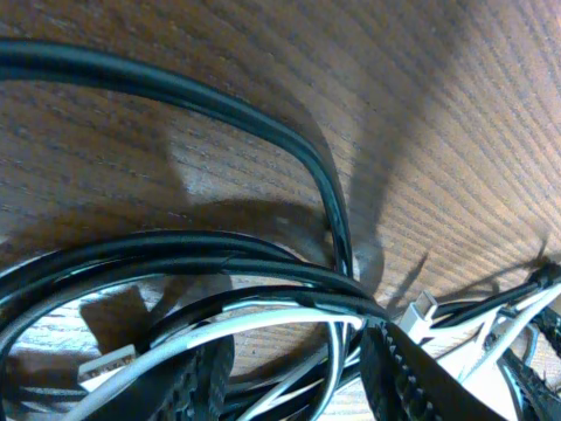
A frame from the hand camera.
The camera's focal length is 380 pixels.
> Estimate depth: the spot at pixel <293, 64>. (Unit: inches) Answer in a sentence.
Along the camera's viewing axis, the spot at pixel <293, 64> is 2.7 in out.
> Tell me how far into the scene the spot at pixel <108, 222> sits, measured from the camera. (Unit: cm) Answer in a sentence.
The depth of the spot at pixel <108, 222> is 7.2 cm.
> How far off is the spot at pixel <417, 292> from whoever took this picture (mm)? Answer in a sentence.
The distance between the lens and the spot at pixel <417, 292> is 140 mm.
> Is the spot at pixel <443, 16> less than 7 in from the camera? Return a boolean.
true
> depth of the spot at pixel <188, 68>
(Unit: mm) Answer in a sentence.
The camera sees the spot at pixel <188, 68> at a depth of 62 mm.
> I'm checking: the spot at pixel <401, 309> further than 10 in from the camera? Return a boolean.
false
